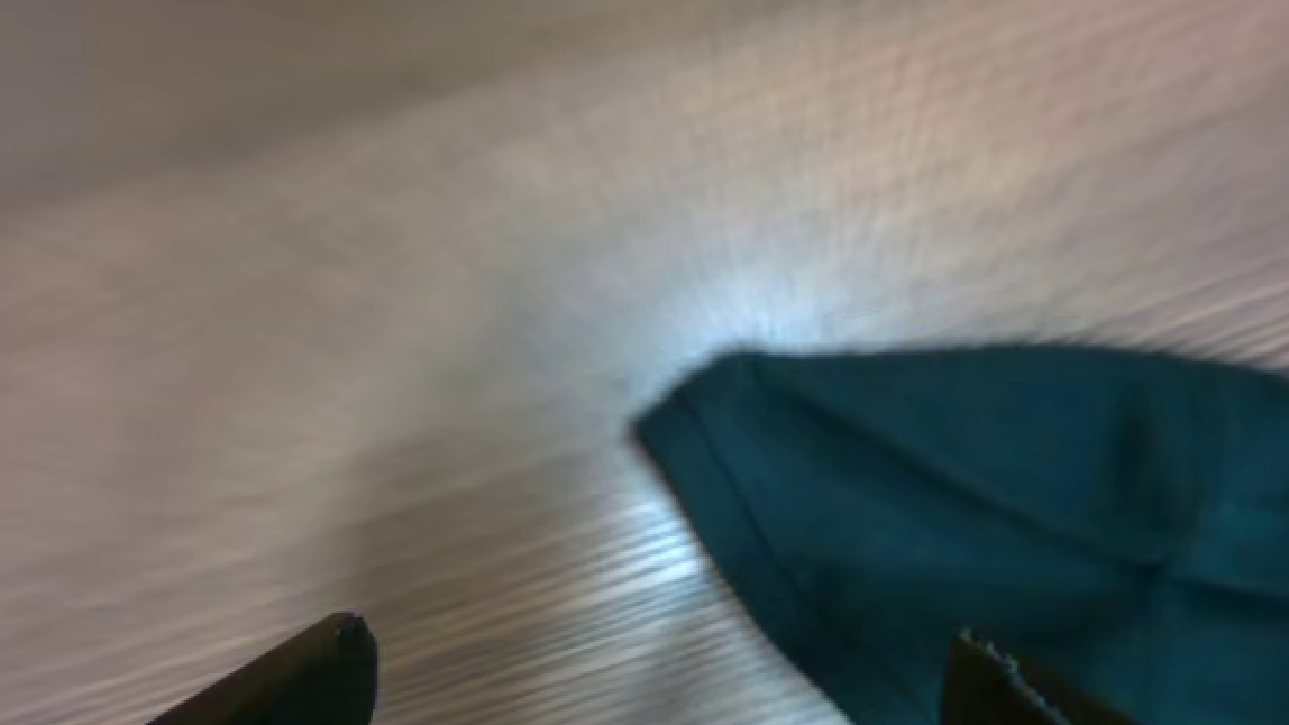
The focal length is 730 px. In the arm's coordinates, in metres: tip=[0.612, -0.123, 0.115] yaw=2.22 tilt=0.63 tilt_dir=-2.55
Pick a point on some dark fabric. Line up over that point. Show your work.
Dark fabric: at (1101, 506)
Where the gripper would land: (638, 584)
Error right in the picture ≈ 0.137 m
Error up in the picture ≈ 0.024 m
Picture right, in the arm's axes = (cos(yaw), sin(yaw)) = (cos(2.22), sin(2.22)) = (-0.605, 0.797)
Picture up, in the arm's axes = (-sin(yaw), cos(yaw)) = (-0.797, -0.605)
Move = error right × picture right + error up × picture up = 0.137 × (-0.605, 0.797) + 0.024 × (-0.797, -0.605) = (-0.102, 0.095) m
Goal = tip + move = (0.612, -0.123) + (-0.102, 0.095) = (0.510, -0.028) m
Distance to move = √((-0.102)² + 0.095²) = 0.139 m
Lined up to begin with (within 0.02 m)? 0.139 ≥ 0.02, so no
